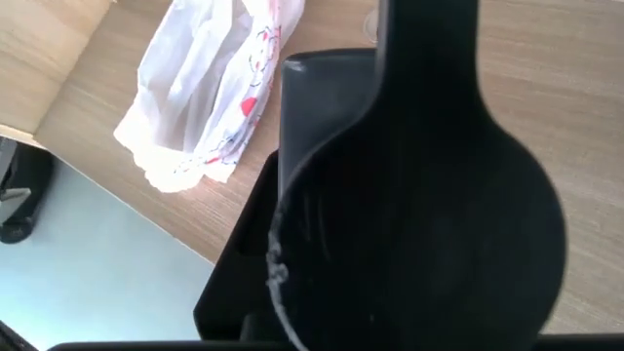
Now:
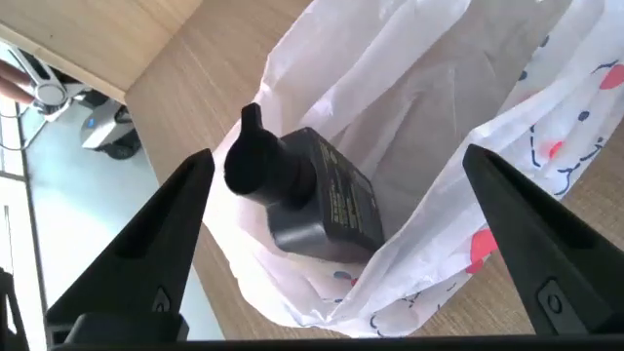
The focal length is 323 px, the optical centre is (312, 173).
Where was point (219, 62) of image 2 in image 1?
[107, 90]
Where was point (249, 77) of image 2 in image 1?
[129, 91]
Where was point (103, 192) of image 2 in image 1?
[0, 284]
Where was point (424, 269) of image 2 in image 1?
[226, 123]
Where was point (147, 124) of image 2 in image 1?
[62, 147]
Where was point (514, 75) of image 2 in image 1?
hidden
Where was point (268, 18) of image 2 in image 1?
[132, 55]
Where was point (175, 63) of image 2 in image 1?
[71, 101]
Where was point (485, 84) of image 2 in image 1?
hidden
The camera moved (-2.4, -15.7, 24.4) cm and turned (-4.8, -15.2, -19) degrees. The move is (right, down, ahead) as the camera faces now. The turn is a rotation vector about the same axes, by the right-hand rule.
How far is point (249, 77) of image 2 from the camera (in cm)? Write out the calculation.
Same point in image 1: (129, 91)
Lens distortion: small
Without the rotation = (129, 91) rotated by (4.8, 15.2, 19) degrees = (262, 32)
Disparity in y = 32 − 77 = -45 px
Pixels from centre = 32 − 173 = -141 px
Depth = (focal length × move down − pixels from centre × move ahead) / disparity = (323 × (-15.7) − (-141) × 24.4) / (-45) = (-5071.1 − (-3440.4)) / (-45) = -1630.7 / (-45) = 36.2 cm
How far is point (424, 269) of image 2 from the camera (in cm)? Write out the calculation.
Same point in image 1: (226, 123)
Lens distortion: small
Without the rotation = (226, 123) rotated by (4.8, 15.2, 19) degrees = (336, 86)
Disparity in y = 86 − 269 = -183 px
Pixels from centre = 86 − 173 = -87 px
Depth = (focal length × move down − pixels from centre × move ahead) / disparity = (323 × (-15.7) − (-87) × 24.4) / (-183) = (-5071.1 − (-2122.8)) / (-183) = -2948.3 / (-183) = 16.1 cm
